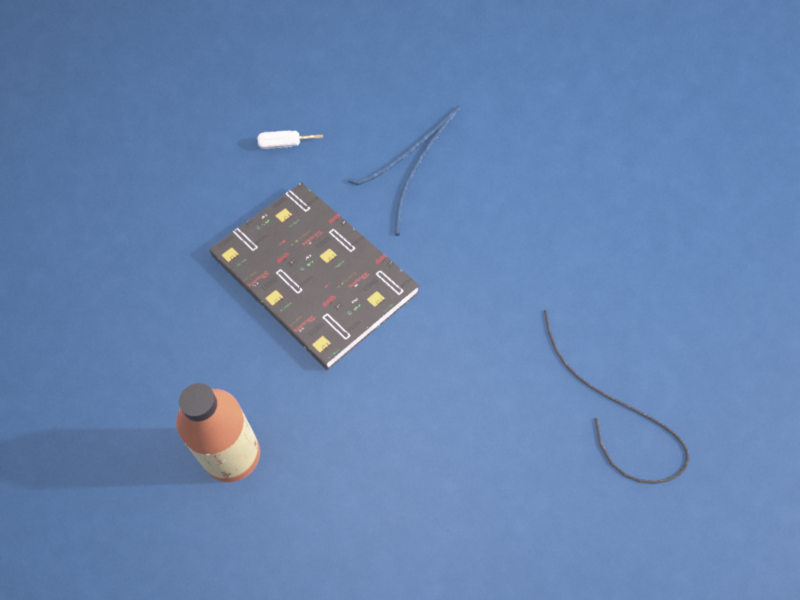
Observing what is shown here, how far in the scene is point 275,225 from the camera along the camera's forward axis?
884mm

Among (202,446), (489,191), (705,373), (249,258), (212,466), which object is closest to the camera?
(202,446)

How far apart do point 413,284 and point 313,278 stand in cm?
11.4

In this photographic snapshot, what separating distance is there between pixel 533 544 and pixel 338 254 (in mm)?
380

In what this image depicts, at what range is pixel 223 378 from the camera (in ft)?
2.637

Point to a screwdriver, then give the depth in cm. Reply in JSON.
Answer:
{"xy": [281, 139], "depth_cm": 94.9}

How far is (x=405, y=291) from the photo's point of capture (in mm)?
838

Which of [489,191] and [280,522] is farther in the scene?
[489,191]

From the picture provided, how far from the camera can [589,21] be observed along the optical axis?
42.52 inches

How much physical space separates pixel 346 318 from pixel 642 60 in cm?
57.5

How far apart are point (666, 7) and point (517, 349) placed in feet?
2.017

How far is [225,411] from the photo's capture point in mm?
656

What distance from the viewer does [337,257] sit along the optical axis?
0.861 m

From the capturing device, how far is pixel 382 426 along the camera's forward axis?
0.776m

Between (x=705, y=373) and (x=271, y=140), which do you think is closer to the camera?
(x=705, y=373)

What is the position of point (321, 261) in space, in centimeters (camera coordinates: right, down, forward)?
(-9.0, -4.4, 85.8)

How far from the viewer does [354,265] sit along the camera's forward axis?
0.856 meters

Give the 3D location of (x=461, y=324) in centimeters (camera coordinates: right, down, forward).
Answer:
(6.9, 2.7, 83.5)
